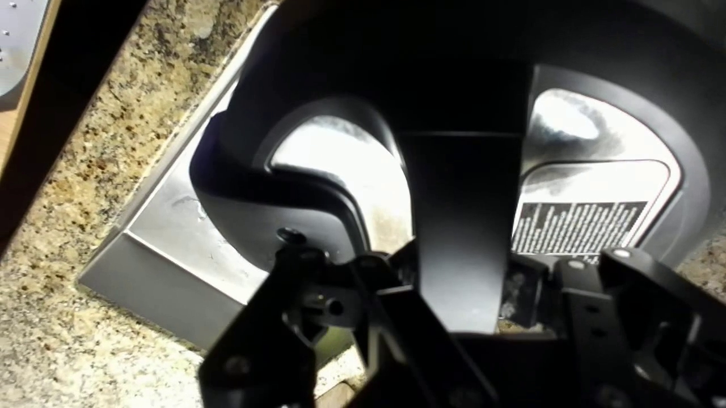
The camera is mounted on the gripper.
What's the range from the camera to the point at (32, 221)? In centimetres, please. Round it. Maybe 55cm.
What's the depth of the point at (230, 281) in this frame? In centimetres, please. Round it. That's 81cm.
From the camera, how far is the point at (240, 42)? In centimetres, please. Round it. About 44cm.
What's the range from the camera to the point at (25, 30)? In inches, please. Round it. 21in, roughly.
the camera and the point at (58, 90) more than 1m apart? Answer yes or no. No
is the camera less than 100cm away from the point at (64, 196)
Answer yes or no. Yes
